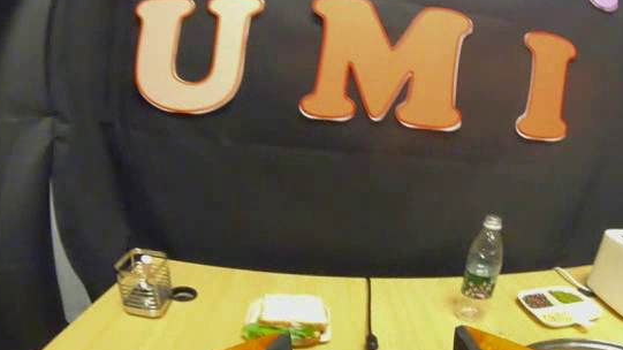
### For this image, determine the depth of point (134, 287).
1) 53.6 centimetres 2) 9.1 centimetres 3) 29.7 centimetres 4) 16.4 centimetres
1

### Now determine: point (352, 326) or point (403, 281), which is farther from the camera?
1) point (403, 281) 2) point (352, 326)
1

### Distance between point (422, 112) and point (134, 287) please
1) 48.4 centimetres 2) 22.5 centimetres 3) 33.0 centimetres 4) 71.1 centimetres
4

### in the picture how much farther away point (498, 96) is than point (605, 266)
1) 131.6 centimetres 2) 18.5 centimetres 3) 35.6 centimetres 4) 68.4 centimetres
2

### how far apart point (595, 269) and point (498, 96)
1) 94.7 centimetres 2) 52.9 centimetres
2

